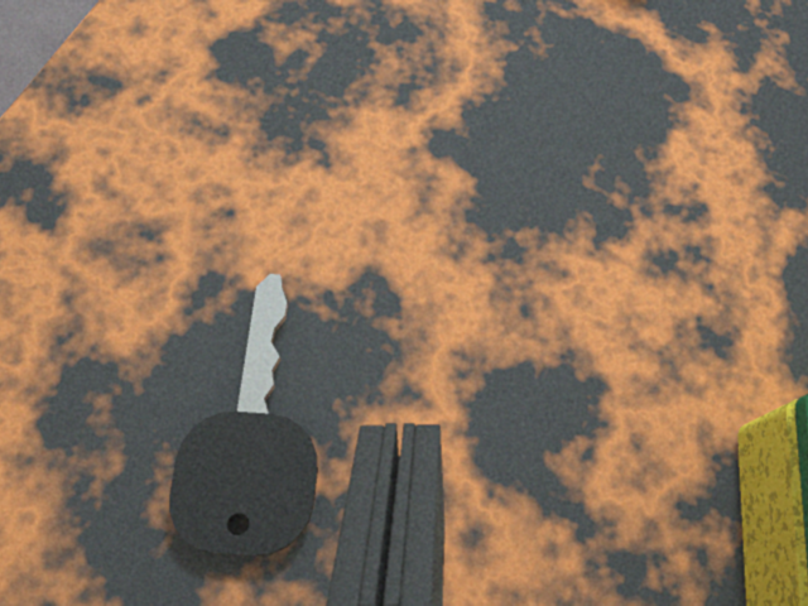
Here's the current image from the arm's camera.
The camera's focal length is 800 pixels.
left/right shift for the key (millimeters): left 32
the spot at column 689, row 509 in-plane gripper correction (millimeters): right 53 and down 38
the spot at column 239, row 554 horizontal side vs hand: left
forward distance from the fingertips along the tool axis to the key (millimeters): 31
